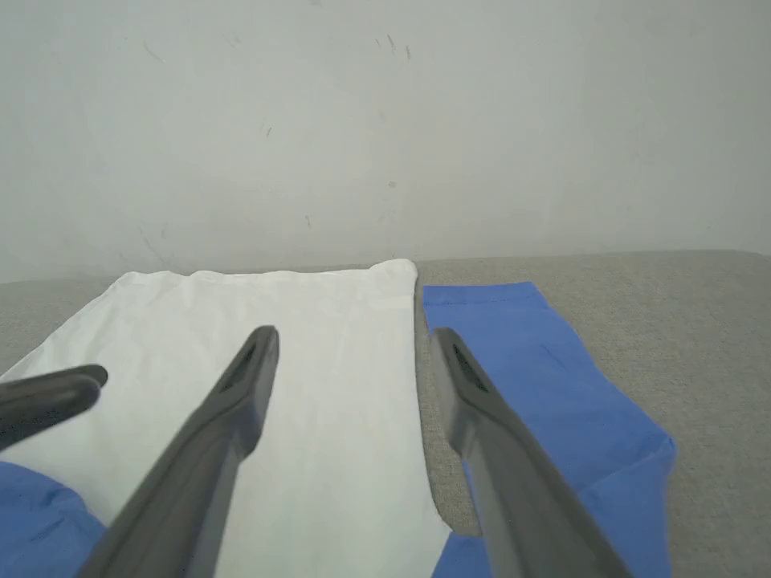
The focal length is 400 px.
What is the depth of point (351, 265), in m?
0.617
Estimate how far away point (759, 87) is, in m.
0.430
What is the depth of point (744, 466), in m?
0.212
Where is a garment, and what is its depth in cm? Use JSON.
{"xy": [610, 448], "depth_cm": 22.3}
